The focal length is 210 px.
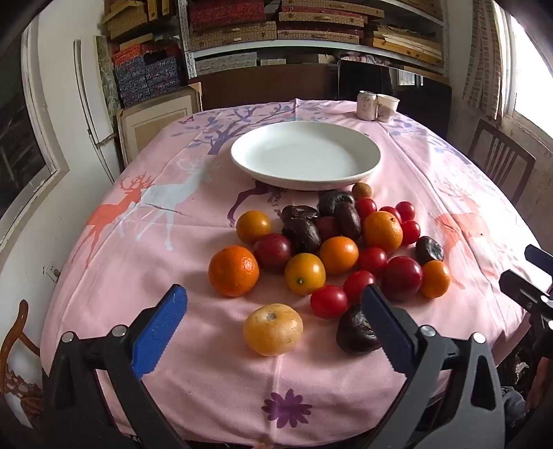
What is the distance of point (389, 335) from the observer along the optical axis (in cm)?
7.0

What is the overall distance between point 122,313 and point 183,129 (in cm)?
58.1

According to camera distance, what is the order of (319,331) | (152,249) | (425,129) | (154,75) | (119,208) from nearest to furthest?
(319,331) < (152,249) < (119,208) < (425,129) < (154,75)

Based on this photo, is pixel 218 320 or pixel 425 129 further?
pixel 425 129

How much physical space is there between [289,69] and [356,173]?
114.8cm

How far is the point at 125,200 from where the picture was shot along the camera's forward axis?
307 millimetres

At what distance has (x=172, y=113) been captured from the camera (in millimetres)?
1109

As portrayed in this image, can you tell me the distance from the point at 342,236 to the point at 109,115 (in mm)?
1688

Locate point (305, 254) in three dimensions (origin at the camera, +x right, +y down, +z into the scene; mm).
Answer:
(27, 23, 179)

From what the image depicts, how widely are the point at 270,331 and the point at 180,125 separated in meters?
0.705

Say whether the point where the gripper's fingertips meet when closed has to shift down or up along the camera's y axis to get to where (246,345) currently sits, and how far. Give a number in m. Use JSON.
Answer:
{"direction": "down", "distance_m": 0.058}

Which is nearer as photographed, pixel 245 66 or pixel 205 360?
pixel 205 360

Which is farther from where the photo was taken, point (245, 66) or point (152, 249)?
point (245, 66)

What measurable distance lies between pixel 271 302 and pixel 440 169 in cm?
43.1

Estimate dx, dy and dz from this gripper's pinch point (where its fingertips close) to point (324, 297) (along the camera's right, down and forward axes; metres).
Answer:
(0.040, 0.020, 0.026)

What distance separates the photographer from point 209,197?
0.304 m

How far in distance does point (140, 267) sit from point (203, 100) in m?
1.292

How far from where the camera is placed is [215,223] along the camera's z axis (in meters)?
0.263

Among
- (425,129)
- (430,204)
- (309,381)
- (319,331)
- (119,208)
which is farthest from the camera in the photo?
(425,129)

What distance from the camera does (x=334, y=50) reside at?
1.031m

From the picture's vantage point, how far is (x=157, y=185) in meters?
0.335

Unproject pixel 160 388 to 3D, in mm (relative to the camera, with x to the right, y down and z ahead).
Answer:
(-90, 129, 116)

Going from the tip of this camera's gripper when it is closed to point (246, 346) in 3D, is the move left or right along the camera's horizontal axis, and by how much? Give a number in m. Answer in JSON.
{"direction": "left", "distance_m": 0.021}

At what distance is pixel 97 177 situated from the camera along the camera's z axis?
101.9 centimetres

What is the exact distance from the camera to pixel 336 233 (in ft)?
0.684

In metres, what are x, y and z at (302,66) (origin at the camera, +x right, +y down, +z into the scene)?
(0.179, -0.995, 1.026)

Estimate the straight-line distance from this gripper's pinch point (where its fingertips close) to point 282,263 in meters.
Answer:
0.059
